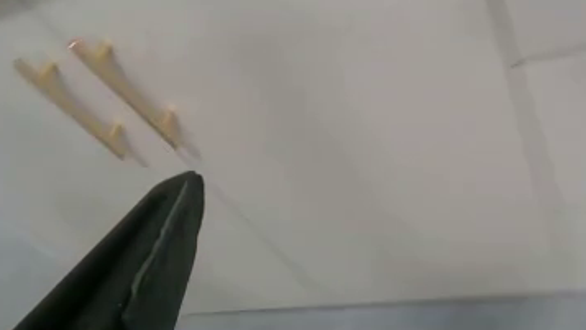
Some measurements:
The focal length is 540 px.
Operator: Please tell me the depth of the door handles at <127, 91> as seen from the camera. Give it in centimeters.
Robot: About 59.8 cm.
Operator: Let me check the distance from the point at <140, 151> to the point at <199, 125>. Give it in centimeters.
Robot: About 11.3 cm.
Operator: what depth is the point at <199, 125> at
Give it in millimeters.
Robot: About 619 mm.
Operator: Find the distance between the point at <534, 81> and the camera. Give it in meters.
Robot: About 0.448 m.
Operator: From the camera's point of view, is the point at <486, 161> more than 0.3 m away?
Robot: Yes.
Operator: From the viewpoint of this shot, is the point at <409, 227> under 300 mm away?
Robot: No.
